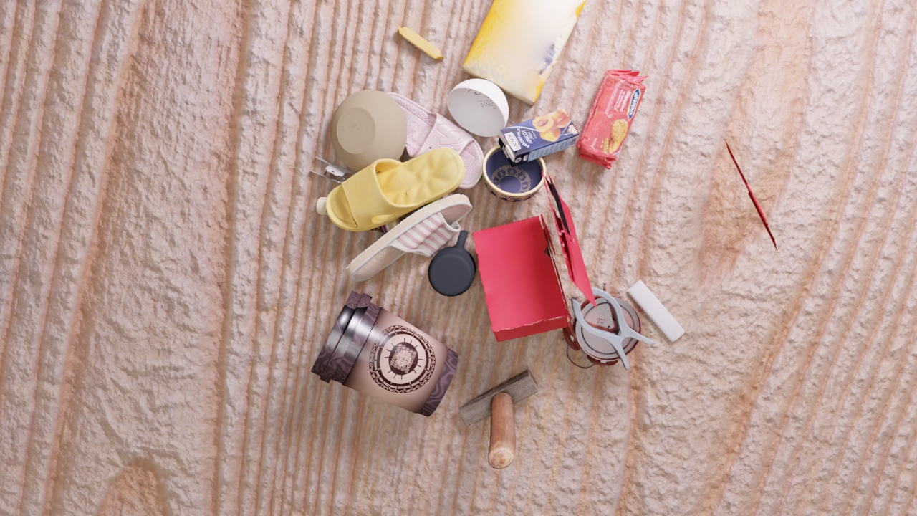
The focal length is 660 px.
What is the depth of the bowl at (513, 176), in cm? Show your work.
Opposite edges: (482, 173), (546, 173)
Actual size parallel to the image plane: about 11.5 cm
Apparent size = 546 - 482 = 64 px
Depth = focal length * actual size / apparent size = 660 * 11.5 / 64 = 118.6 cm
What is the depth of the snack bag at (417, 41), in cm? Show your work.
Opposite edges: (398, 27), (442, 59)
Actual size parallel to the image plane: about 9.8 cm
Apparent size = sqrt((442 - 398)^2 + (59 - 27)^2) = 54 px
Depth = focal length * actual size / apparent size = 660 * 9.8 / 54 = 119.8 cm
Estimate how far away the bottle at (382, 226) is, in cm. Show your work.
Opposite edges: (315, 207), (389, 228)
Actual size parallel to the image plane: about 14.2 cm
Apparent size = sqrt((389 - 315)^2 + (228 - 207)^2) = 77 px
Depth = focal length * actual size / apparent size = 660 * 14.2 / 77 = 121.7 cm
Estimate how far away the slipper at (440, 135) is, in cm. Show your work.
Opposite edges: (387, 93), (482, 152)
Actual size parallel to the image plane: about 20.2 cm
Apparent size = sqrt((482 - 387)^2 + (152 - 93)^2) = 112 px
Depth = focal length * actual size / apparent size = 660 * 20.2 / 112 = 119.0 cm
